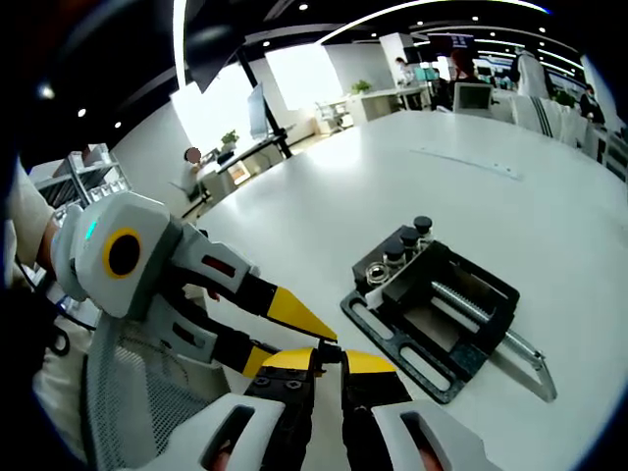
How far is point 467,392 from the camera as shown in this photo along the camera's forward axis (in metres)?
0.112

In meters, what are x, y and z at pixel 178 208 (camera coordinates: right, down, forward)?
(-2.831, -0.788, 3.260)

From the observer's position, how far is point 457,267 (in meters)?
0.180

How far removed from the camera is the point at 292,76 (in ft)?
10.639

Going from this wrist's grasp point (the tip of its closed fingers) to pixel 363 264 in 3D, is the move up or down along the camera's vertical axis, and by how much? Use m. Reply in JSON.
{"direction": "up", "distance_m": 0.047}

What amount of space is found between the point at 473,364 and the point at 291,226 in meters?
0.348

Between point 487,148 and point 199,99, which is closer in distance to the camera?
point 487,148

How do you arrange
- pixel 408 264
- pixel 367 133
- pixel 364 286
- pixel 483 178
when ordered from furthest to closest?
pixel 367 133, pixel 483 178, pixel 364 286, pixel 408 264

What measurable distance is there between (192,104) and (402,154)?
420.3 centimetres

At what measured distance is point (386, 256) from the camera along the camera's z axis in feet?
0.615

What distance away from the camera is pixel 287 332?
22.2cm

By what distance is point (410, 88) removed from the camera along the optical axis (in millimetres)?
2664

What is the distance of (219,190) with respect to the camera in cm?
247.0

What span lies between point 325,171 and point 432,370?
51.3cm

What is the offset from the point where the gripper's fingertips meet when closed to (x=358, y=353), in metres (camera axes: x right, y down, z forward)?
(0.014, -0.007, -0.028)

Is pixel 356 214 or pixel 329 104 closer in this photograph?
pixel 356 214

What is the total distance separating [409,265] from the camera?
17.8 cm

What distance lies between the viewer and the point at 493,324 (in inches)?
4.41

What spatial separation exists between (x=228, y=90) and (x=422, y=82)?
3693 millimetres

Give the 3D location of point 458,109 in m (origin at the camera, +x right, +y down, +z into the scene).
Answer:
(1.288, -1.340, 1.344)

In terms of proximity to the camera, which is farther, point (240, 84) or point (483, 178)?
point (240, 84)

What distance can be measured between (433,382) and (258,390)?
15.1 centimetres

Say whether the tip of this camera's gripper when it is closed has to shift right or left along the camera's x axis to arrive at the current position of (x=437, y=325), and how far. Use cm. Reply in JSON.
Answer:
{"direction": "right", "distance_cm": 9.1}

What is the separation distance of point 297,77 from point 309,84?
0.329 metres

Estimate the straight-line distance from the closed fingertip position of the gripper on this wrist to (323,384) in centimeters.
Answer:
7.7

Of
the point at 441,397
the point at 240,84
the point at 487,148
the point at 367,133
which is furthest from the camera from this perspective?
the point at 240,84

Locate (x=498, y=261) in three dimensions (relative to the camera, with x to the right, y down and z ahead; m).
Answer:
(0.210, 0.015, 0.185)
